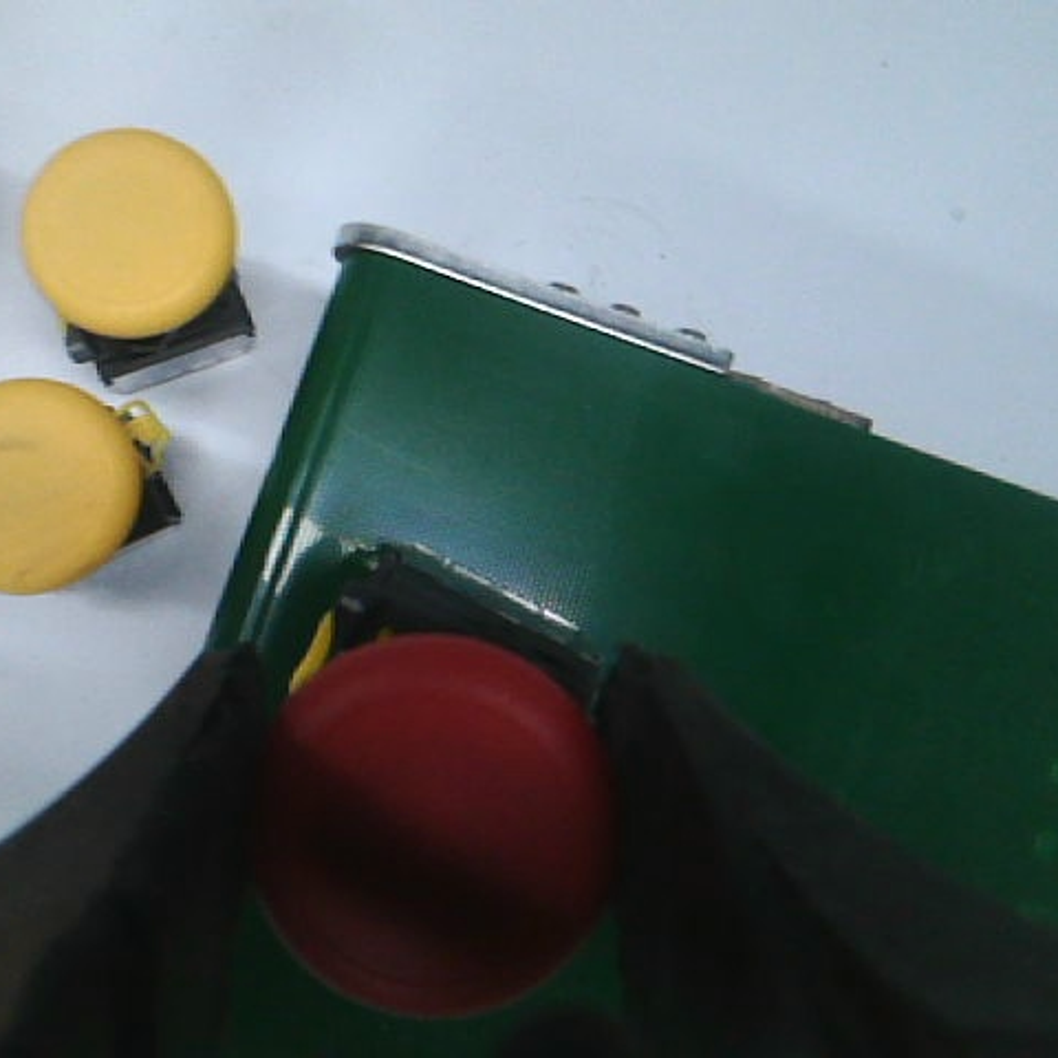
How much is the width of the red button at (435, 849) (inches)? 1.5
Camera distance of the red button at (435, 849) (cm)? 11.1
